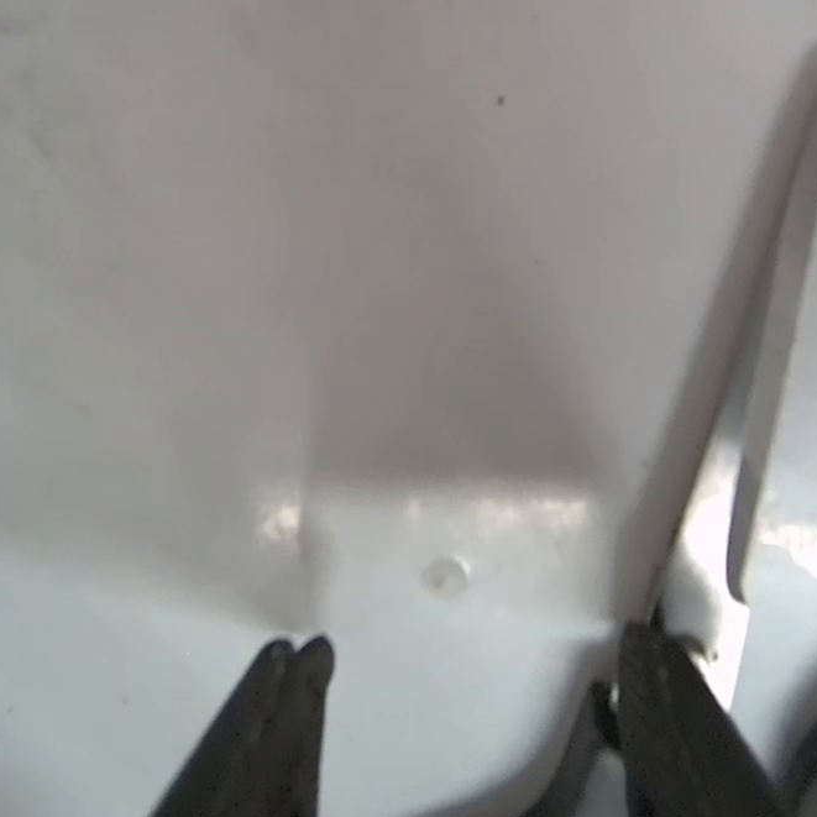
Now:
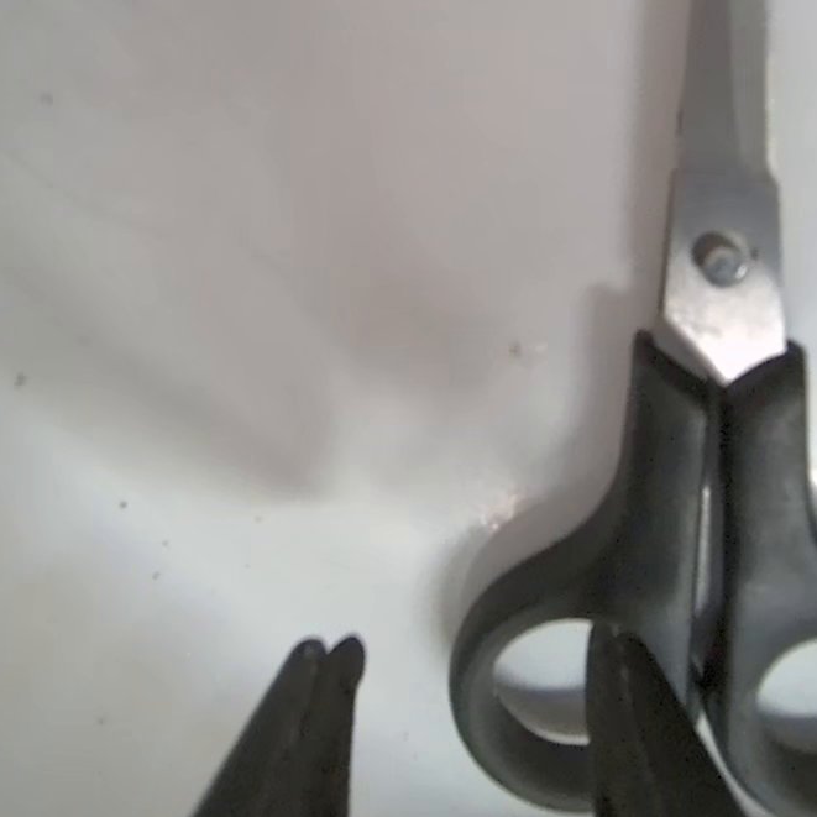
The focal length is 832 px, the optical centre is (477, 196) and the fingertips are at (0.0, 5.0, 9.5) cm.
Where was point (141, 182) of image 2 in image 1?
[71, 350]
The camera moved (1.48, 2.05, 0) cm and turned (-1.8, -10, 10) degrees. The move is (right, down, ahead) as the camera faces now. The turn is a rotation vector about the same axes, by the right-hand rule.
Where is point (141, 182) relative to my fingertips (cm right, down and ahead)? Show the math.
Same point in image 1: (71, 350)
Lens distortion: small
With the camera's turn undone = (71, 350) rotated by (1.8, 10, -10) degrees = (267, 366)
Shift in y = 366 - 182 = 184 px
Pixels from centre = 366 - 196 = 170 px
Depth = (focal length * move down - pixels from centre * move ahead) / shift = (832 * 2.05 - 170 * 0) / 184 = (1705.6 - 0) / 184 = 1705.6 / 184 = 9.3 cm
Right of the camera = (x - centre x) * depth / focal length = (141 - 477) * 9.3 / 832 = -3.8 cm
Down from the camera = (y - centre y) * depth / focal length = (182 - 196) * 9.3 / 832 = -0.2 cm
Offset = (right, down, depth) - fingertips = (-3.8, -0.2, 9.3) - (0.0, 5.0, 9.5) = (-3.8, -5.2, -0.2) cm
Between the fingers? no
